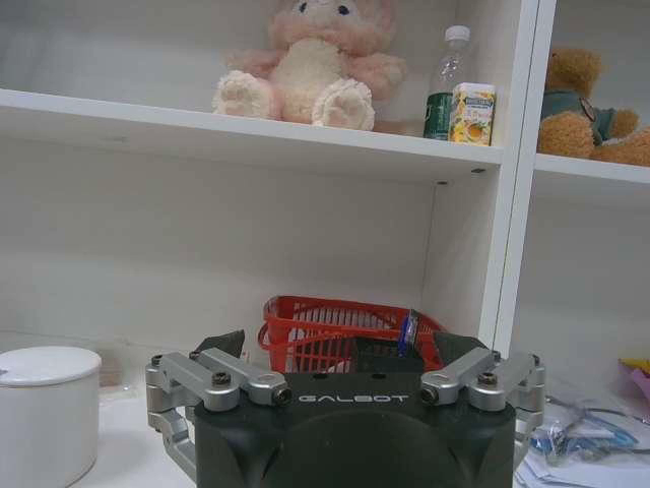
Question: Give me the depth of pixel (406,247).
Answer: 26.9 in.

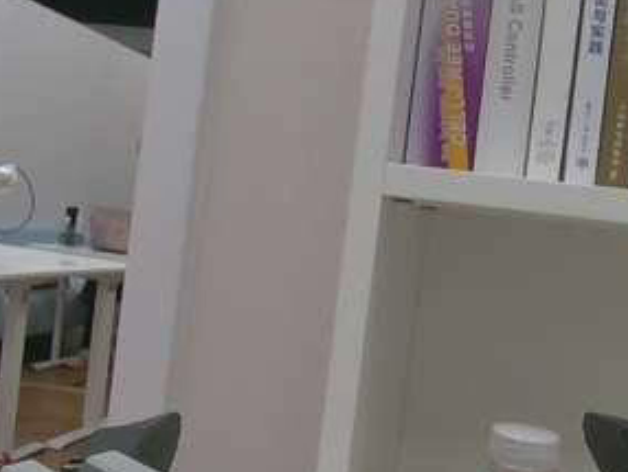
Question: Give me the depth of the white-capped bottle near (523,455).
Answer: 18.9 in.

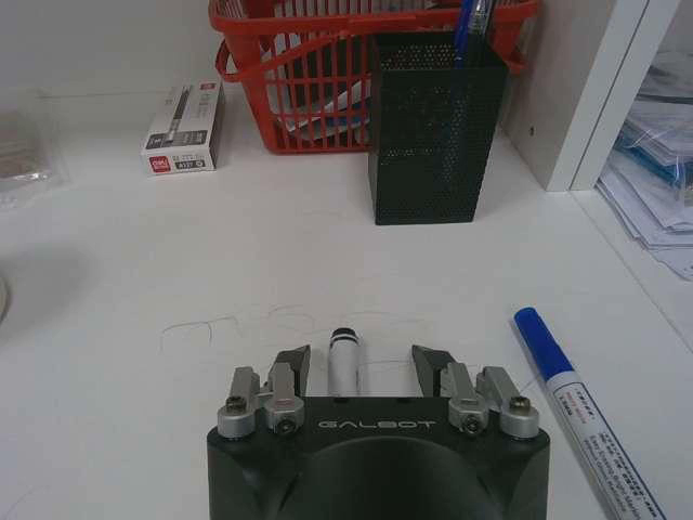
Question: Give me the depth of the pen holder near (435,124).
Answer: 10.0 in.

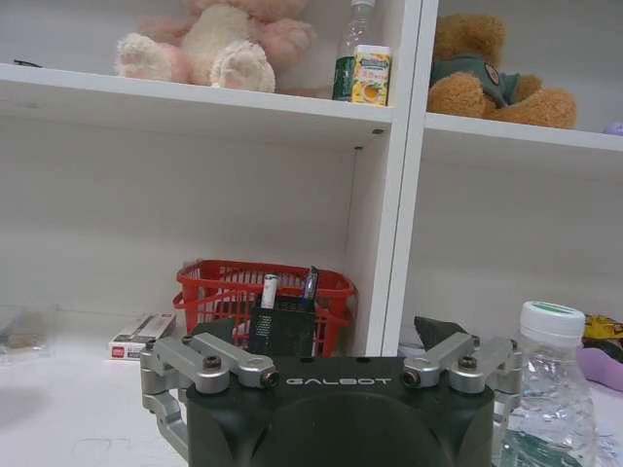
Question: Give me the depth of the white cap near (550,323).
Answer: 8.6 in.

